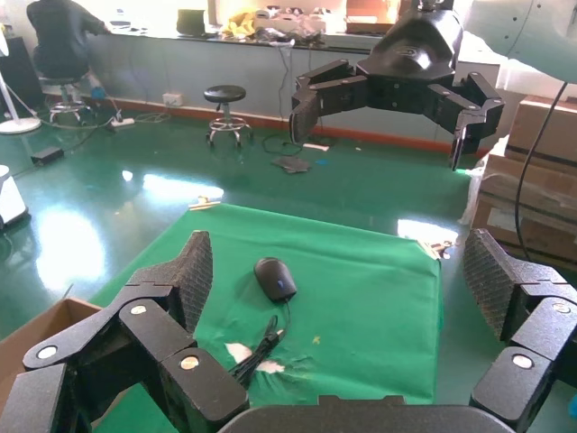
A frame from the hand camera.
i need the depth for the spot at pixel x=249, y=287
Looks like 71.7 cm.
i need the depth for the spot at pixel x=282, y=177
Looks like 275.5 cm.
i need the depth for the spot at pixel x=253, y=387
Looks like 55.3 cm.
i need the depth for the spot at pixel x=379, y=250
Looks like 79.9 cm.
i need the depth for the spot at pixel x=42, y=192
Looks like 264.0 cm.
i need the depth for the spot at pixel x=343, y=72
Looks like 34.8 cm.
